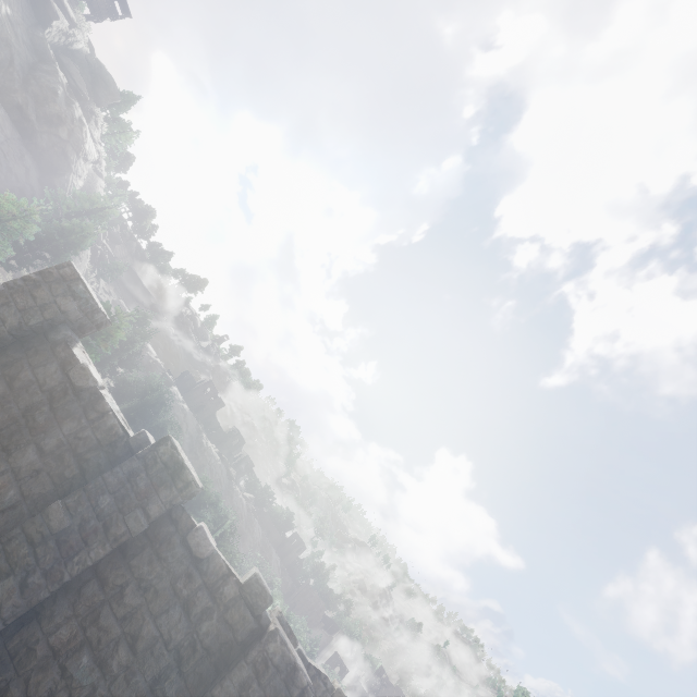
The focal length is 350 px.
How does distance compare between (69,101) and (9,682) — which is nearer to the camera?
(9,682)

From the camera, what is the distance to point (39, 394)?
7391mm

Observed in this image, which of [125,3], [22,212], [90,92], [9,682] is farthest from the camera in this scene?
[125,3]

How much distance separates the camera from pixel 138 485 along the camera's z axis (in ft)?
22.5

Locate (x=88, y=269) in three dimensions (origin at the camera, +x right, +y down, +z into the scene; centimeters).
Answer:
(-5753, -1749, 7719)

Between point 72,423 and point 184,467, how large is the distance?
2.59 m

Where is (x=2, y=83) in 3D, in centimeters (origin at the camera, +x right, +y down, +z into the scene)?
(-4130, -3167, 4162)

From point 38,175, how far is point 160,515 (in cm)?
6004

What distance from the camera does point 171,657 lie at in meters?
6.27

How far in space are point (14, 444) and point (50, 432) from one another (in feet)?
1.93

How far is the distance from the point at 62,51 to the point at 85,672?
81.4 metres

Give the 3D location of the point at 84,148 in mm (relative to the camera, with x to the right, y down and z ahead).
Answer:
(-37204, -28152, 49094)

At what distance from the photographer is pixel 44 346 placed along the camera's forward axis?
25.6 ft

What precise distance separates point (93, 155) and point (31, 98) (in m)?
9.86

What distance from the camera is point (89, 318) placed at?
27.9 ft

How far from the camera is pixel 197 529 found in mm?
7082

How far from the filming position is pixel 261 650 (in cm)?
634

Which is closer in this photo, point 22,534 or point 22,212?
point 22,534

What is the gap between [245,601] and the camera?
685 centimetres

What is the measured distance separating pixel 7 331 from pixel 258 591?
7.54 m

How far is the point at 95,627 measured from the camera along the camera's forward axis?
20.2 ft

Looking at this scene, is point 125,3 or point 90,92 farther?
point 125,3

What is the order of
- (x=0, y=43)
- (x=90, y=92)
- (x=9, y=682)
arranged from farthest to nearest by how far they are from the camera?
(x=90, y=92) → (x=0, y=43) → (x=9, y=682)
